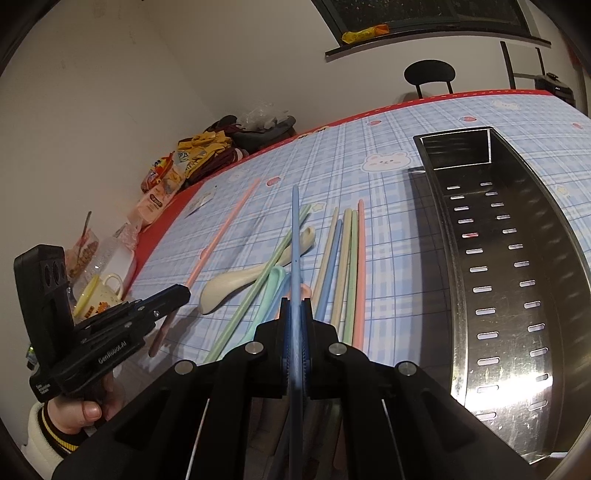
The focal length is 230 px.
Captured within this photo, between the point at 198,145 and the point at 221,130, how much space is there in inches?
5.36

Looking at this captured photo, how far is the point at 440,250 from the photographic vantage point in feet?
0.48

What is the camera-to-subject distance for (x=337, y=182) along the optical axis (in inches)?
10.90

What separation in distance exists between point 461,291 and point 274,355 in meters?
0.09

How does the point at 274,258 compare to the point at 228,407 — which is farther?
the point at 274,258

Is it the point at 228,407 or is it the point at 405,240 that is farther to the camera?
the point at 405,240

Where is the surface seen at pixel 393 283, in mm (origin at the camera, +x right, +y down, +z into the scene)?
(71, 27, 149)

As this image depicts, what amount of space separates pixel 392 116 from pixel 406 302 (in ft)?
1.27

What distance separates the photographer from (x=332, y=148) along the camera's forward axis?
1.183 feet

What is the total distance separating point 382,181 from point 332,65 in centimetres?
105.7

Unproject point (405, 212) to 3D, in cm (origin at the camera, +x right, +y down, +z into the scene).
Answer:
(10.1, -3.0, 18.8)

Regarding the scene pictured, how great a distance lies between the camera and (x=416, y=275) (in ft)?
0.47

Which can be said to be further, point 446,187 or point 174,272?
point 174,272

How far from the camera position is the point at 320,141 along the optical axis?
415 mm

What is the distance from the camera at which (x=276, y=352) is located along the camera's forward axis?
3.20 inches

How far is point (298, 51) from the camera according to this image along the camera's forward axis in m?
0.84

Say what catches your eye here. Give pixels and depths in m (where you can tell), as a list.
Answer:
- blue plaid tablecloth (388,266): 0.161 m
- cream spoon (236,283): 0.215 m
- long perforated steel tray (517,295)
- blue chopstick (296,229)

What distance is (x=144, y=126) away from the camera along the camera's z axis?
76.2 cm
